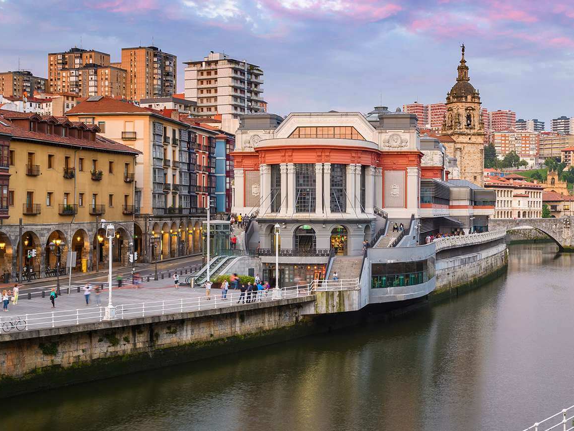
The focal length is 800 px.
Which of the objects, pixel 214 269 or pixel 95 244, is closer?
pixel 214 269

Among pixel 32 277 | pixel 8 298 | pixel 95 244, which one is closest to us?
pixel 8 298

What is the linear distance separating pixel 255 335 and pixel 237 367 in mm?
4316

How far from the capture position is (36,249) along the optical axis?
218 feet

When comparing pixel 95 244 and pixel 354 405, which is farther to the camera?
pixel 95 244

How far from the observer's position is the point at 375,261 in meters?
54.4

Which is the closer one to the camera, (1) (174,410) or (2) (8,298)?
(1) (174,410)

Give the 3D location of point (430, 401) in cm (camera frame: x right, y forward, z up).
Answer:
(670, 3710, -869)

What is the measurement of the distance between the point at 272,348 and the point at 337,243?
16.5 m

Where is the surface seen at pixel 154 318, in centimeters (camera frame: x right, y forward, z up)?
(-660, 4101, -512)

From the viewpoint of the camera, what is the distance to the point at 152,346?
41.7 m

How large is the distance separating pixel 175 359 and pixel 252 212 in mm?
26037

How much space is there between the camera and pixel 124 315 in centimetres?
4099

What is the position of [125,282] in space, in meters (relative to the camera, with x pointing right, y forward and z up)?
(-11.48, 58.95, -4.77)

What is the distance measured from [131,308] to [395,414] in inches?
591

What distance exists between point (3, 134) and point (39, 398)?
28.3 meters

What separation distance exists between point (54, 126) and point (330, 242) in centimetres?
2551

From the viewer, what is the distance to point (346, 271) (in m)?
55.0

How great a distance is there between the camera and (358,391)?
38.8 m

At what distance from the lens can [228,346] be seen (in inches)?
1796

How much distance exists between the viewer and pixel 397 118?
70.7 metres

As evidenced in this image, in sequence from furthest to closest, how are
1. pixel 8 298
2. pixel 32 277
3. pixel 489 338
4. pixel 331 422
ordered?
1. pixel 32 277
2. pixel 489 338
3. pixel 8 298
4. pixel 331 422

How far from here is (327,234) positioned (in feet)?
204
